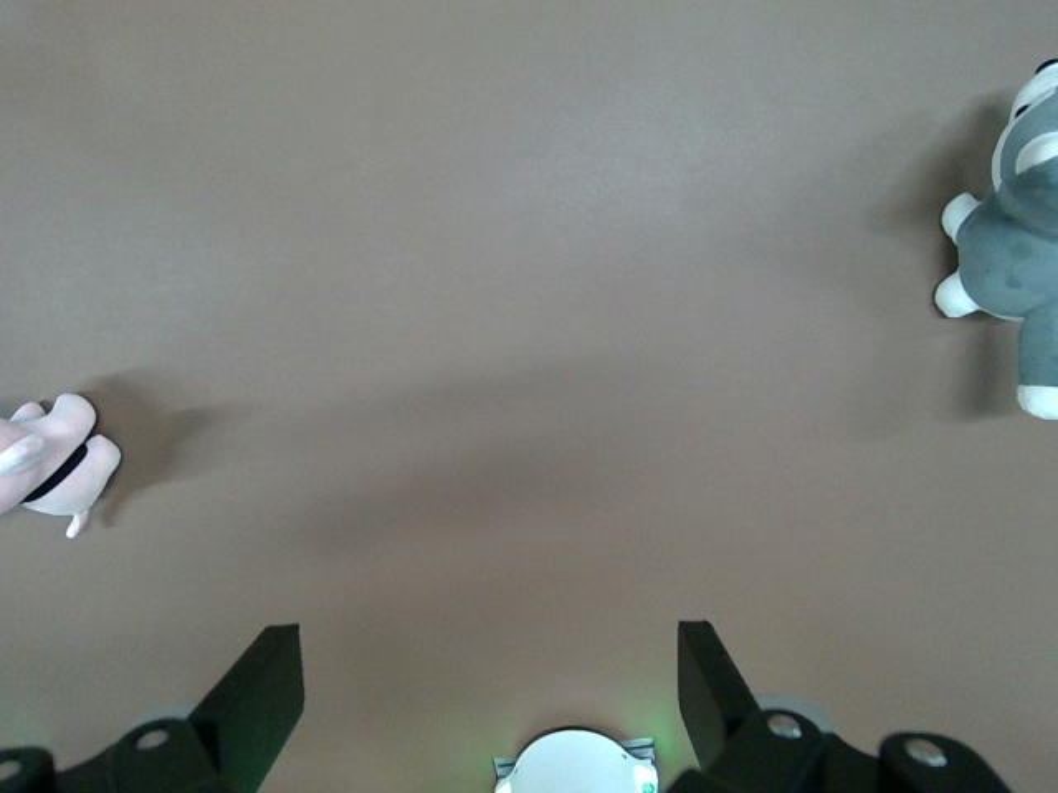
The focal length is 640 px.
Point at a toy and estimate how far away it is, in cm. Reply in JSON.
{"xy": [57, 470], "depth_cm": 61.7}
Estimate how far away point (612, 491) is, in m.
0.66
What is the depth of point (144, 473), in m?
0.68
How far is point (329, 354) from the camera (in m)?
0.64
